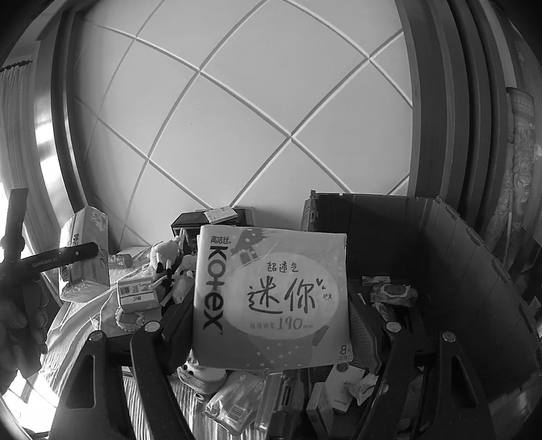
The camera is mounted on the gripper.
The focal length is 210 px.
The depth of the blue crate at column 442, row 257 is 419 millimeters.
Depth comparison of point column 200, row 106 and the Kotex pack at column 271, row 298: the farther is point column 200, row 106.
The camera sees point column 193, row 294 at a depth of 94 millimeters.
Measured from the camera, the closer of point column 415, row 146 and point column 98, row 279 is point column 98, row 279.
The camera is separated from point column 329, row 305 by 91 millimeters.
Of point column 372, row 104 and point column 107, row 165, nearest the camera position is point column 372, row 104.
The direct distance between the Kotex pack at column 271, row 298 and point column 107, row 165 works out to 1142 millimeters.
